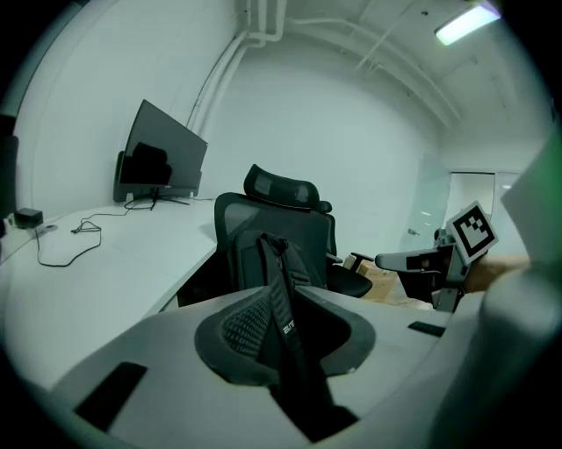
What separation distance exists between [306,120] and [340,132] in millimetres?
484

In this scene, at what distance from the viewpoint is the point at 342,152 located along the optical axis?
1.52 metres

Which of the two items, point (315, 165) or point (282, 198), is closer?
point (282, 198)

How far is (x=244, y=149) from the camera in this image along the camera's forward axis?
4.383 ft

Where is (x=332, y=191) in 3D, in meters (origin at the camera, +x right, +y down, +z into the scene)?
(0.640, -0.419, 1.610)

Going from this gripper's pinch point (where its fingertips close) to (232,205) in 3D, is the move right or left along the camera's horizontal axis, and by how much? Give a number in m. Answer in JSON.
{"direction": "left", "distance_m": 0.198}

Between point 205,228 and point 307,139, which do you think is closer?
point 205,228

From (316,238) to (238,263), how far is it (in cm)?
44.4

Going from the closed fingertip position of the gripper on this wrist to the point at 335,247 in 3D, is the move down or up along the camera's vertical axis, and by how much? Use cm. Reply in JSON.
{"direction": "down", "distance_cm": 23.1}

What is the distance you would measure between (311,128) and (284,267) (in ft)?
5.58

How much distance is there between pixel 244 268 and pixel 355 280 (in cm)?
117.4

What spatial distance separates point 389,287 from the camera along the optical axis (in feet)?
5.15

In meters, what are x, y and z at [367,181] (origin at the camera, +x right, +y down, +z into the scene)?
(1.201, -0.611, 1.635)

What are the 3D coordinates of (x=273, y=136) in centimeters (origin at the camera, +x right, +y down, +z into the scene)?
(-10.0, -101.6, 136.3)

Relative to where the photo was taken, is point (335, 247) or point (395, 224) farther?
point (395, 224)

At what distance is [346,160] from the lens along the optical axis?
1548 millimetres

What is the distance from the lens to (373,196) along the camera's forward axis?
5.538 ft

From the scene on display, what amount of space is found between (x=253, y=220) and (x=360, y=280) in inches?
46.31

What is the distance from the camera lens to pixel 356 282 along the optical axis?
1030mm

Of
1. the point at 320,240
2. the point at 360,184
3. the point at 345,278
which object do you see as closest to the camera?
the point at 320,240

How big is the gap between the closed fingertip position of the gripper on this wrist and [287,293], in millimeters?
281

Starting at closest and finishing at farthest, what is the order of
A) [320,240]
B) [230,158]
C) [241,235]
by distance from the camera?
[241,235] < [320,240] < [230,158]

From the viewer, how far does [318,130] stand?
56.18 inches

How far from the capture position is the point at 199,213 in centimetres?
73.1

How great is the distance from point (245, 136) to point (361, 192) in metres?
1.65

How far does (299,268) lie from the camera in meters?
0.41

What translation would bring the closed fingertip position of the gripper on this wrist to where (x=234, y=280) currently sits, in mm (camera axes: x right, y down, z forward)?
(-118, 75, 171)
